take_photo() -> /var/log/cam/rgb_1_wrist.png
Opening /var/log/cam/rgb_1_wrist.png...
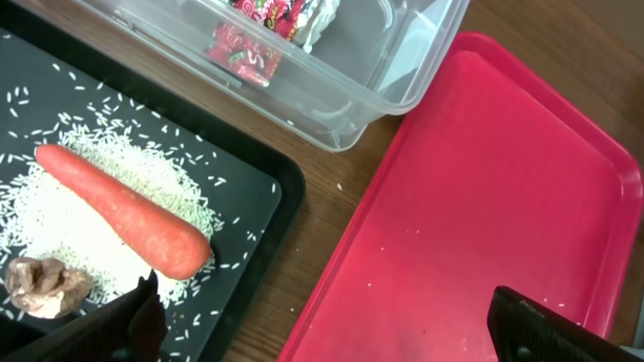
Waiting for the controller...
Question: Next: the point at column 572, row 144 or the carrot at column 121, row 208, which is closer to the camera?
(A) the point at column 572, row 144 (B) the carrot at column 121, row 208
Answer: B

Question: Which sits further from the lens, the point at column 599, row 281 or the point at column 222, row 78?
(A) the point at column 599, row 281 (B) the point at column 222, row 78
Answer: A

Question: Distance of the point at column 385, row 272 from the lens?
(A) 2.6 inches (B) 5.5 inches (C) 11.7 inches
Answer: C

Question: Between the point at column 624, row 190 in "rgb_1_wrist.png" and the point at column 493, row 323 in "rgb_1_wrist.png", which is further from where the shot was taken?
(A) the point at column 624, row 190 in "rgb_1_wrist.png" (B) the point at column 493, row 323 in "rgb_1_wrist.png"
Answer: A

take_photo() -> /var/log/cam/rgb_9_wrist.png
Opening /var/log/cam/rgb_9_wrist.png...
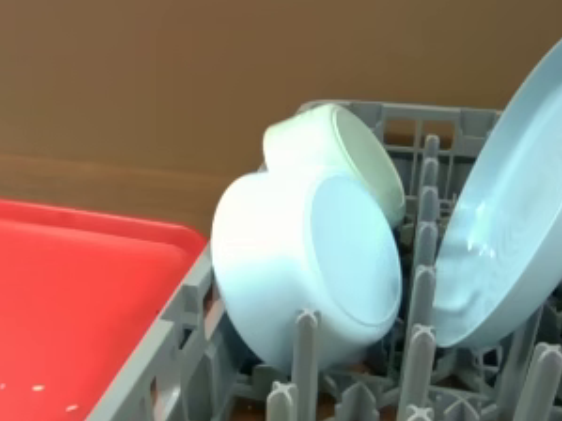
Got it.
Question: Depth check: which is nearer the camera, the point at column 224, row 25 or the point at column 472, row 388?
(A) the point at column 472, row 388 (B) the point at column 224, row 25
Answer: A

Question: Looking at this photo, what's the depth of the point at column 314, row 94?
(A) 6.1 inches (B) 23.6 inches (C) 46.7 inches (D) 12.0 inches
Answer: B

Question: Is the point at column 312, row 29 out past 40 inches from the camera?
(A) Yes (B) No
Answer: B

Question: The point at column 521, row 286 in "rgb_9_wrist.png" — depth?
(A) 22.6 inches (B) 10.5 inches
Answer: B

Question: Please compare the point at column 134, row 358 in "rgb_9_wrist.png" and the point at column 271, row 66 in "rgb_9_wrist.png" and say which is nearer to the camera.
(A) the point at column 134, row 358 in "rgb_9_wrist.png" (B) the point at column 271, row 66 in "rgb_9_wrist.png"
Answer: A

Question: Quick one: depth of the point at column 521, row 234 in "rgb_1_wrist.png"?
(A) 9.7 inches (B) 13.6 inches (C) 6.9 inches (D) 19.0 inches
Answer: B

